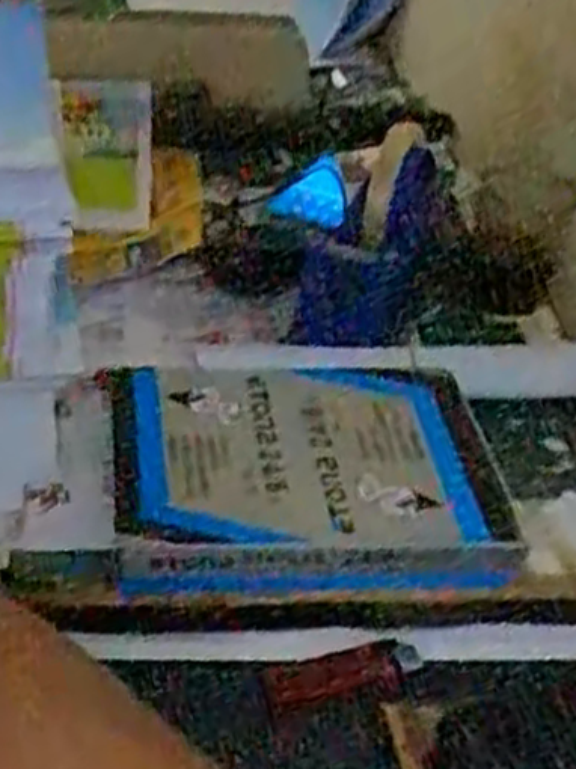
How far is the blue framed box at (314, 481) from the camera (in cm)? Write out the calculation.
Endpoints: (116, 505), (506, 497)
Real size: about 21.4 cm
Size in pixels = sqrt((506 - 116)^2 + (505 - 497)^2) = 390 px
Focal length: about 1090 px
Depth = focal length * real size / size in pixels = 1090 * 21.4 / 390 = 59.8 cm
